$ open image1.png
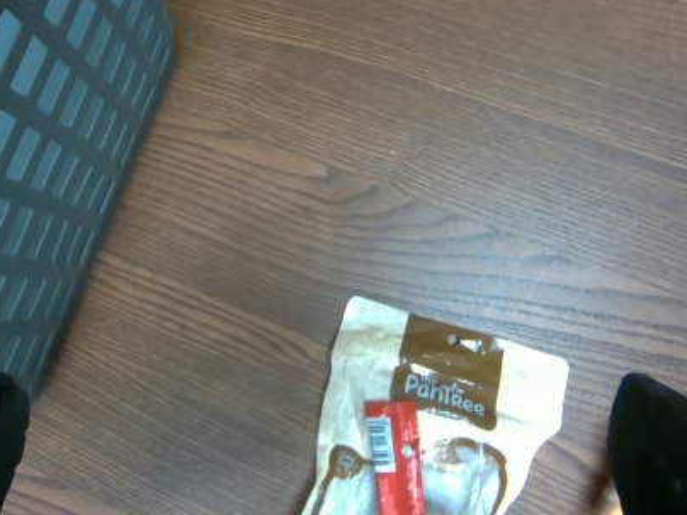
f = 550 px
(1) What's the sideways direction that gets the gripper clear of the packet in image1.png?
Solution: Left
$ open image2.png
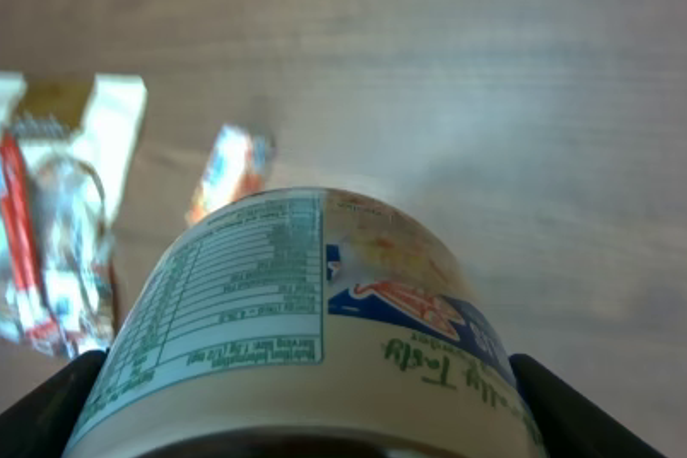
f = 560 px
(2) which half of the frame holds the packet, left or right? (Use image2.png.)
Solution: Left
